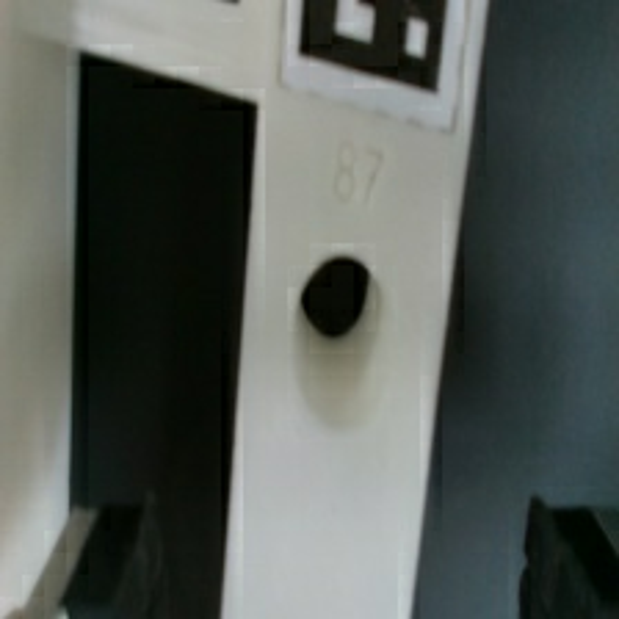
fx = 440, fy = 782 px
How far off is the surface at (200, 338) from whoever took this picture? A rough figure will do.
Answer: I'd say 10 centimetres.
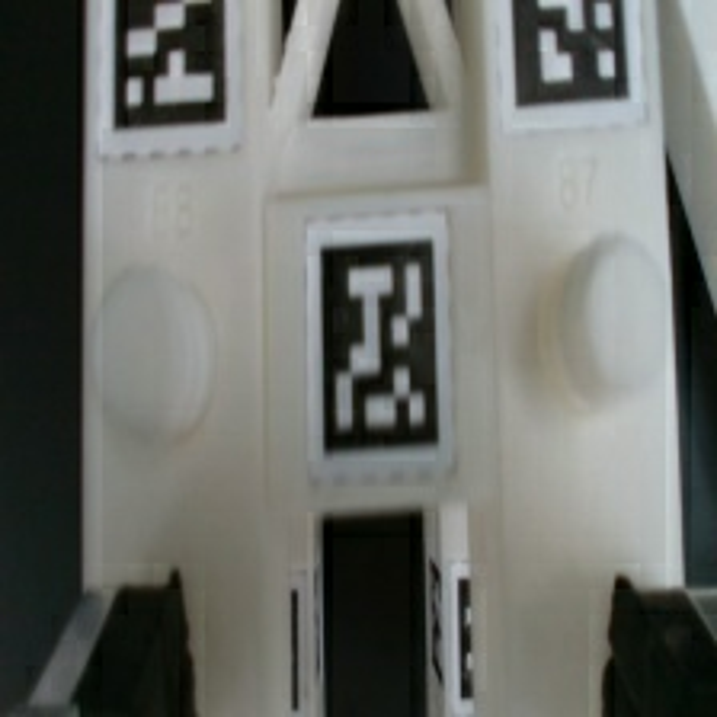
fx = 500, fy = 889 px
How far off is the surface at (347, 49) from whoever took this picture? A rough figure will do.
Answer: I'd say 18 centimetres.
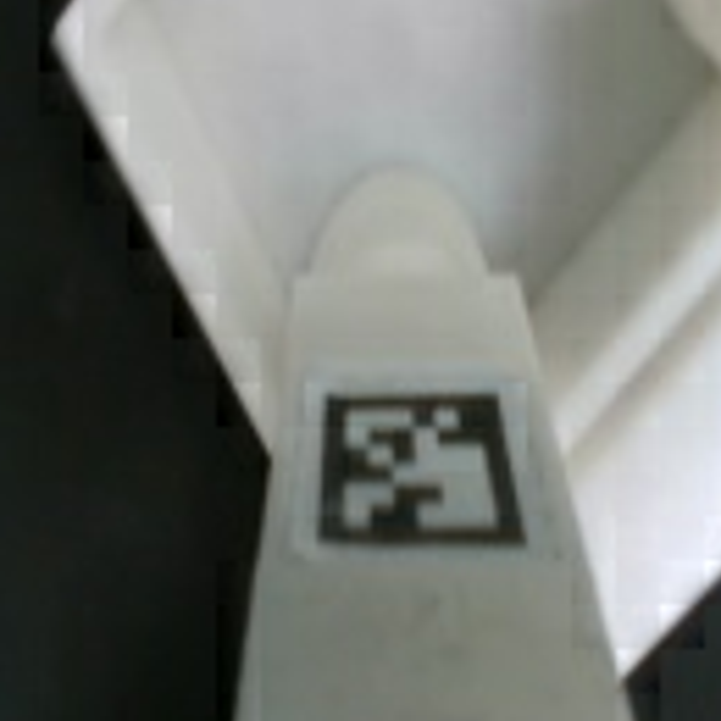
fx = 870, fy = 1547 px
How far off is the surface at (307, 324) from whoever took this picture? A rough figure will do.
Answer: I'd say 10 centimetres.
